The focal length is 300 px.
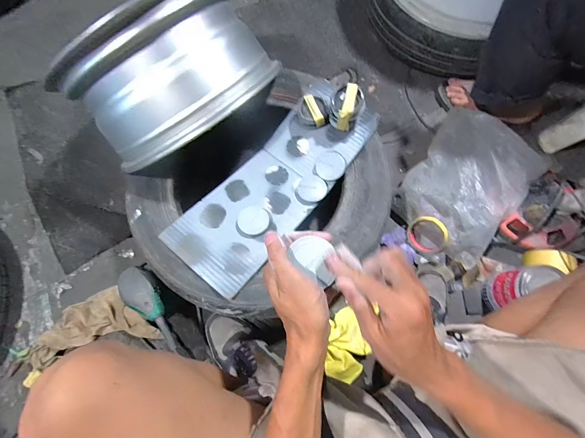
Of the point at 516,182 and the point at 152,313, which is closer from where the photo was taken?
the point at 152,313

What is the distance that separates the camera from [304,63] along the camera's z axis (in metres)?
0.880

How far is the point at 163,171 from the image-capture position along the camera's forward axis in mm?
620

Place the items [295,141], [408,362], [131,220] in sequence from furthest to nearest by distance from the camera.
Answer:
[295,141] → [131,220] → [408,362]

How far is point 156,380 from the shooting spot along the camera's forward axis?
277mm

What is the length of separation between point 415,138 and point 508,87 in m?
0.227

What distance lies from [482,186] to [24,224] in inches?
43.03

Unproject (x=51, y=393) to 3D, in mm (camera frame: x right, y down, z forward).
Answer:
(-197, 143, 247)

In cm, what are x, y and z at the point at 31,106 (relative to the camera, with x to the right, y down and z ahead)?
(-74.0, -31.9, 85.6)

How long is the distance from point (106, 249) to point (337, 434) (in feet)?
2.190

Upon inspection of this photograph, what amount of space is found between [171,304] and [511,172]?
80.9cm

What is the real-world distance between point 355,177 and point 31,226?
0.798 m

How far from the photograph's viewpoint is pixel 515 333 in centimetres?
42.0

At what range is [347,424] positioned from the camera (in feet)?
1.111

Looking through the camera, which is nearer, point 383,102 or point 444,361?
point 444,361

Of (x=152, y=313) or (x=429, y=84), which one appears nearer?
(x=152, y=313)

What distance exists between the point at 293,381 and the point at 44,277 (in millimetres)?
736

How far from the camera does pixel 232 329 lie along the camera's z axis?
0.642 metres

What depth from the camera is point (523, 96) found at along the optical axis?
2.101 ft

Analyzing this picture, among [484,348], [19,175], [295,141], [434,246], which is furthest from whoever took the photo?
[19,175]

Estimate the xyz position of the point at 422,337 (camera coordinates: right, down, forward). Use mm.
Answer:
(121, 111, 281)

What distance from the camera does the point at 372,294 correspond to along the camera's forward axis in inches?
11.69

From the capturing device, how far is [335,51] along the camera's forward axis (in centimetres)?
89.3
